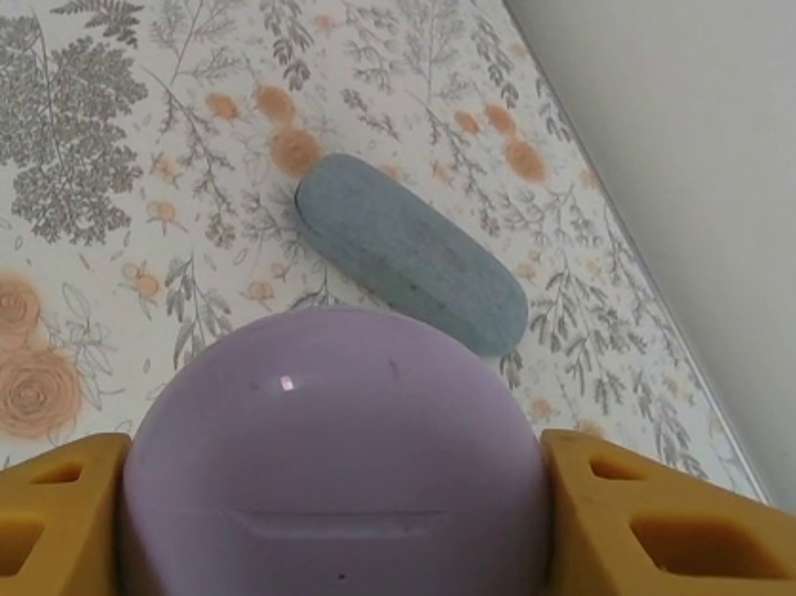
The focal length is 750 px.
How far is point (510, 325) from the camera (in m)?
0.44
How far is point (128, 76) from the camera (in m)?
0.45
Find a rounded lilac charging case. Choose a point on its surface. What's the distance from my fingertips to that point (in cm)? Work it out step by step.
Where the fingertips would meet: at (335, 478), depth ≈ 9.4 cm
Rounded lilac charging case: at (335, 483), depth ≈ 7.7 cm
Forward = object depth - fingertip depth = 7.7 - 9.4 = -1.7 cm
Right of the fingertips ≈ 0.0 cm
Down from the fingertips ≈ -0.6 cm
Straight-line distance = sqrt(forward^2 + right^2 + down^2) = sqrt((-1.7)^2 + 0.0^2 + (-0.6)^2) = 1.8 cm
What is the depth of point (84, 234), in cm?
38.2
